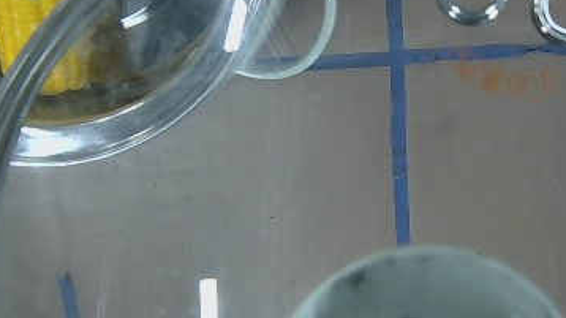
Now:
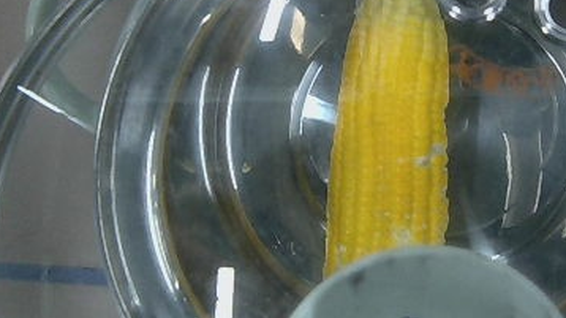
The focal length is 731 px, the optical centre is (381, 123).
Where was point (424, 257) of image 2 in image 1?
moved
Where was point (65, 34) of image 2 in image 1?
out of view
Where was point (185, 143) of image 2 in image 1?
out of view
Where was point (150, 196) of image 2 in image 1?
out of view
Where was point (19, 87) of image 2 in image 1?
out of view
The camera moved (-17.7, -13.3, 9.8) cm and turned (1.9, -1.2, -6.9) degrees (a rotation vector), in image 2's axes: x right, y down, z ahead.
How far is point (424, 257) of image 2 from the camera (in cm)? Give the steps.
Same point in image 1: it moved, so can't triangulate
Depth by eye ≈ 15.3 cm
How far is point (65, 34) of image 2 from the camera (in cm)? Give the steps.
Same point in image 1: out of view, so can't triangulate
Depth by eye ≈ 18.0 cm
